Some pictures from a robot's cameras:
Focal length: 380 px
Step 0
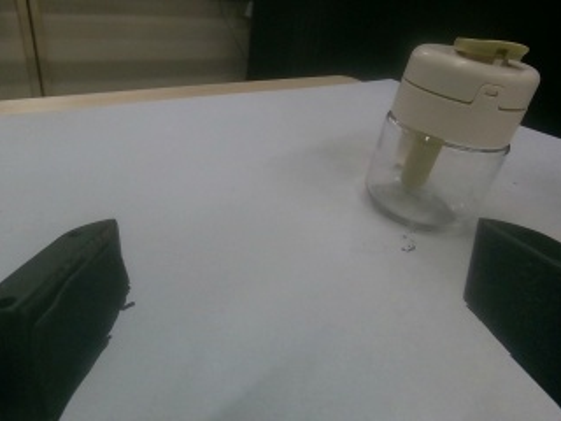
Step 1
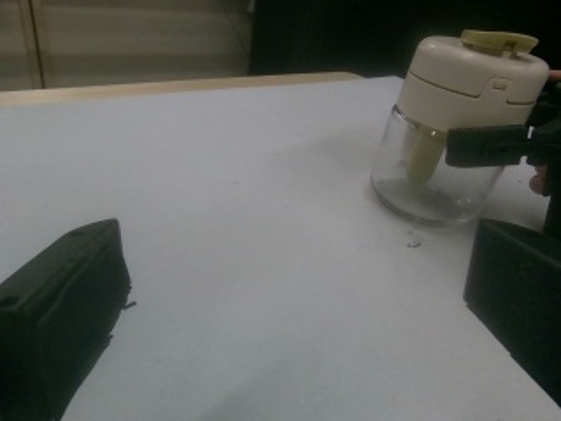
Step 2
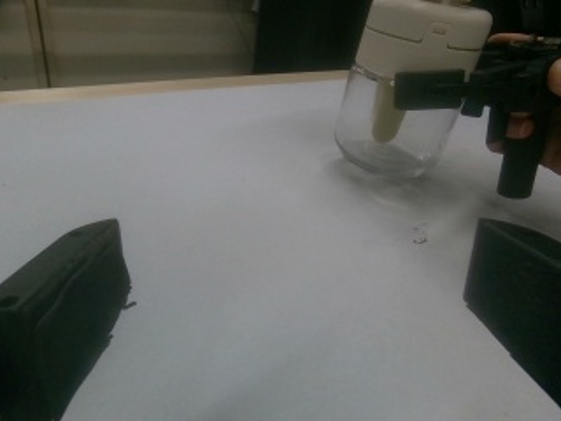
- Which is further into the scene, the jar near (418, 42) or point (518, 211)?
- Point (518, 211)
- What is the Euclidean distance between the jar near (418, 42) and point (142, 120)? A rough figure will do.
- Around 23 centimetres
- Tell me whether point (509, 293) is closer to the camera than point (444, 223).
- Yes
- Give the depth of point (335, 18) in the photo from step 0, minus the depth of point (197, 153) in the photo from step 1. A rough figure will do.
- 97 centimetres
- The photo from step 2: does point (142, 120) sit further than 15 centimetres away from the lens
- Yes
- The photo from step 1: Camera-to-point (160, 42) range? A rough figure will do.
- Around 150 centimetres
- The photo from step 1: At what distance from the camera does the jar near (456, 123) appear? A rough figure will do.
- Around 24 centimetres
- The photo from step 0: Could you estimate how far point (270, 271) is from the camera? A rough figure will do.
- Around 22 centimetres
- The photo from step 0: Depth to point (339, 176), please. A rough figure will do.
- Around 33 centimetres
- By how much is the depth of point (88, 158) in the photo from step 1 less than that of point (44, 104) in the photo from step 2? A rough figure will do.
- 6 centimetres
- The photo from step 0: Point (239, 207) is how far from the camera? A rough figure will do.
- Around 27 centimetres
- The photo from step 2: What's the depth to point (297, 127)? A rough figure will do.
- Around 39 centimetres
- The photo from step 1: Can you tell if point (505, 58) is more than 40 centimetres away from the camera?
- No
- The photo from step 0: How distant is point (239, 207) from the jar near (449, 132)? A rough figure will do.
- Around 14 centimetres
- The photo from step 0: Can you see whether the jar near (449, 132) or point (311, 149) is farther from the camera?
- Point (311, 149)
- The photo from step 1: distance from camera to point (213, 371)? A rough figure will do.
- Around 16 centimetres
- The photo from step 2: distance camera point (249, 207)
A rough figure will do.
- Around 26 centimetres
